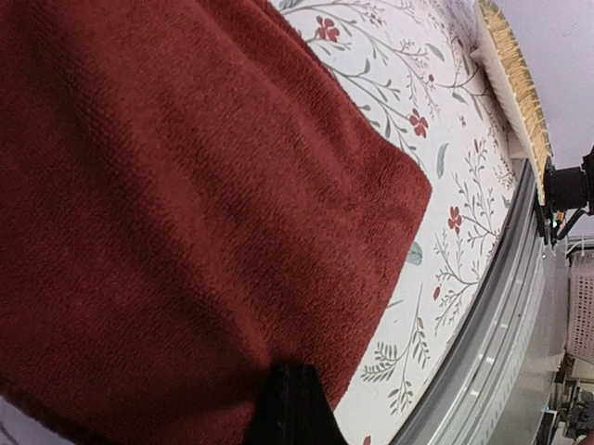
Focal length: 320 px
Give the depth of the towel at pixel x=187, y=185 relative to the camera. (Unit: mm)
82 mm
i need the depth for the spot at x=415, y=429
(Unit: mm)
162 mm
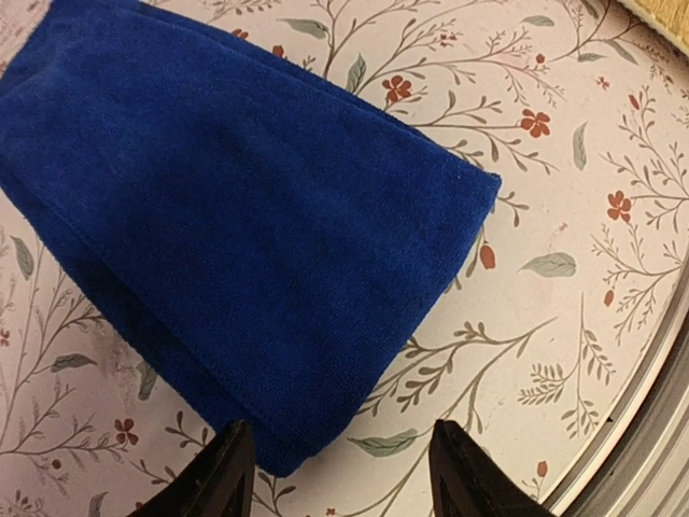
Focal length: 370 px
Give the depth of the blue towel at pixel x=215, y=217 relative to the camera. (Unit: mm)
147 mm
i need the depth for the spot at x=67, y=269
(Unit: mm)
152 mm
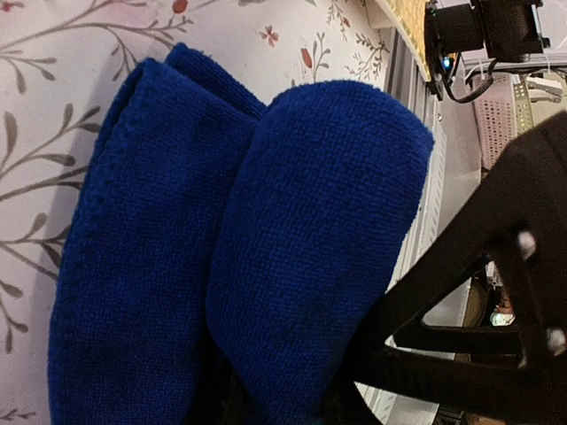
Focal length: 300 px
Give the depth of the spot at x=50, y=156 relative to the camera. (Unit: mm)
63 mm
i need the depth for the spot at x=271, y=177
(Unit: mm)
64 mm
